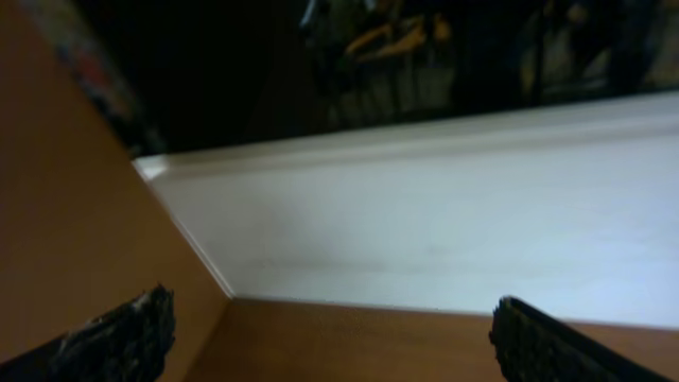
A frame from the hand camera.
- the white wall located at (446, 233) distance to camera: 562 millimetres
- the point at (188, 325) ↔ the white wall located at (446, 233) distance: 582 millimetres
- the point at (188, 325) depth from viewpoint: 748 millimetres
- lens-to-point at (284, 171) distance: 578 millimetres
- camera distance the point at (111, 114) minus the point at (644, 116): 258 millimetres
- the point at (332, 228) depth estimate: 623 millimetres
